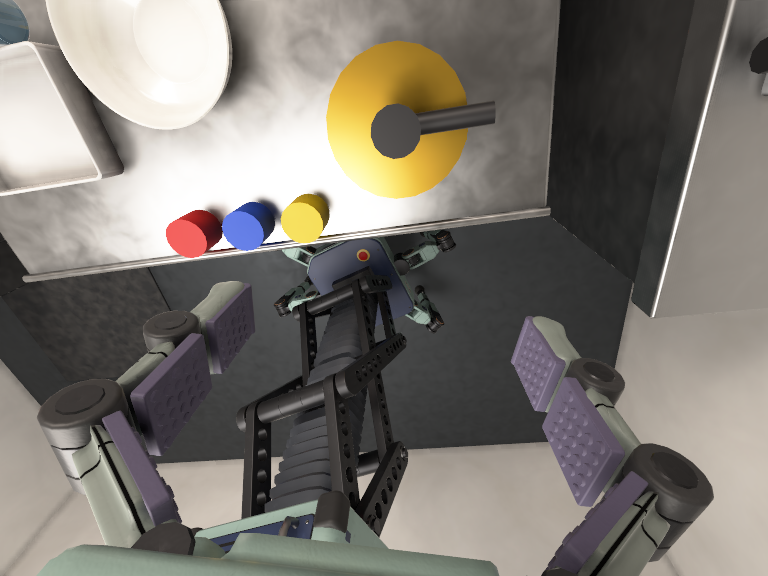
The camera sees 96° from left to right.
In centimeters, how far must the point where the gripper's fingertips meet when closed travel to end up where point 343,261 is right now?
114.3

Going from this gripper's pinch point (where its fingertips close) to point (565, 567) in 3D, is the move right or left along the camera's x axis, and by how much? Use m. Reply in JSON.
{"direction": "right", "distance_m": 0.032}

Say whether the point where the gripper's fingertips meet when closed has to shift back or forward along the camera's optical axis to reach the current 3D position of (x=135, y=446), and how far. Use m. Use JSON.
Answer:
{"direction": "back", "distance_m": 0.070}

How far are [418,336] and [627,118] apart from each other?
1284mm

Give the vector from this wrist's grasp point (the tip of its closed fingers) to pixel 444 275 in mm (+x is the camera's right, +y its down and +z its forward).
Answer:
(279, -72, 1460)

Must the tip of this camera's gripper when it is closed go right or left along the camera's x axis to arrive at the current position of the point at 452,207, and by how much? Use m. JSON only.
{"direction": "right", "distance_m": 0.115}

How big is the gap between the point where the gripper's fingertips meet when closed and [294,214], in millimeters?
448

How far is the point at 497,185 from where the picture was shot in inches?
22.21

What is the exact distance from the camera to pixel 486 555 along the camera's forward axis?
1.642m

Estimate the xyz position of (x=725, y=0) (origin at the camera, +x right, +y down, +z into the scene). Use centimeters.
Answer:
(41.4, -34.8, 41.9)

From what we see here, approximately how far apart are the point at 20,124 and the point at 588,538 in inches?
33.03

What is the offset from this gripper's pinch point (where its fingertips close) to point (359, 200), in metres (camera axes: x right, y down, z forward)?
(-0.042, -0.162, 0.448)

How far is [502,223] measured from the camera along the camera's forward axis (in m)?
1.469

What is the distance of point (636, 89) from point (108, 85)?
854 mm

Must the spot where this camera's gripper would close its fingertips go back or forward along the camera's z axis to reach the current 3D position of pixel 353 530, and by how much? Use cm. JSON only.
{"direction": "forward", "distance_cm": 32.1}

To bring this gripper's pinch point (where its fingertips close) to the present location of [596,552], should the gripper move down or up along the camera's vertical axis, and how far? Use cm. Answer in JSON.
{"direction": "down", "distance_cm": 3.3}

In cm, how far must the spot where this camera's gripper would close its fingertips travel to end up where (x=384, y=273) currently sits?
114.5

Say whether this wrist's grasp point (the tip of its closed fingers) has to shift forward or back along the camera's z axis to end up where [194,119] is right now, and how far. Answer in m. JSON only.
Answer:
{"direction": "forward", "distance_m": 0.330}

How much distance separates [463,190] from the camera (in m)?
0.571

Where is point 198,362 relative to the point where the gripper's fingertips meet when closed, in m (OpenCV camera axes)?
(-0.055, 0.008, -0.038)
